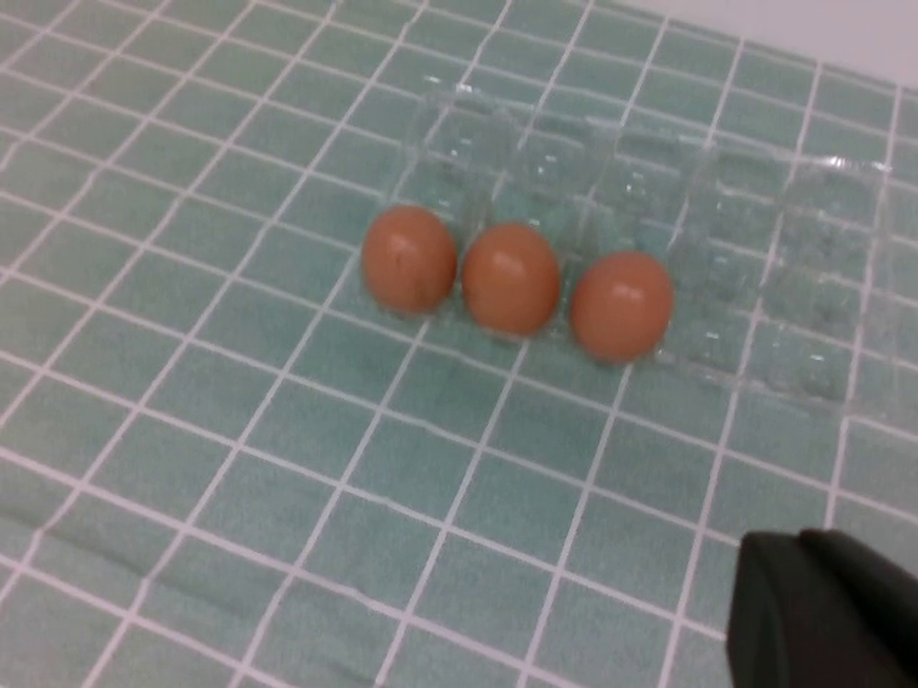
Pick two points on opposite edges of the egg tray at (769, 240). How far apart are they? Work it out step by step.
Actual size ≈ 25.5 cm
Opposite edges: (383, 192), (893, 294)
Size in the image = √((893 - 383)² + (294 - 192)²) = 520 px
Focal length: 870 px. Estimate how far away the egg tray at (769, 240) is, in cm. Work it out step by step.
Depth = focal length × actual size / size in the image = 870 × 25.5 / 520 = 42.7 cm
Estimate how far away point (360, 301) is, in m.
0.41
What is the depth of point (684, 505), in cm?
35.8
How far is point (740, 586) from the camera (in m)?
0.12
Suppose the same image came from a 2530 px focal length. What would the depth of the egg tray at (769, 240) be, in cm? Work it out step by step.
Depth = focal length × actual size / size in the image = 2530 × 25.5 / 520 = 124.1 cm
